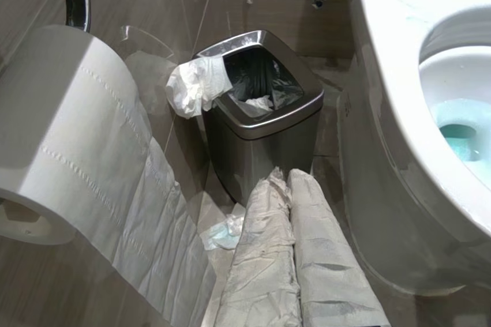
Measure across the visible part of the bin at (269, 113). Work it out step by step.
True span ≈ 21.9 cm
Edge pixels: (205, 126), (322, 104)
Span in the image = √((322 − 205)² + (126 − 104)²) = 119 px
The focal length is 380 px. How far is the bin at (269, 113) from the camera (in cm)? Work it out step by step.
Distance from the camera = focal length × true span ÷ span in the image = 380 × 21.9 ÷ 119 = 69.9 cm
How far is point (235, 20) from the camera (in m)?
1.030
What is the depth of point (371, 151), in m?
0.680
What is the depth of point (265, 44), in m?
0.715
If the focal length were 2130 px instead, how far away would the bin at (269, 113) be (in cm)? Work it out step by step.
Distance from the camera = focal length × true span ÷ span in the image = 2130 × 21.9 ÷ 119 = 392.0 cm
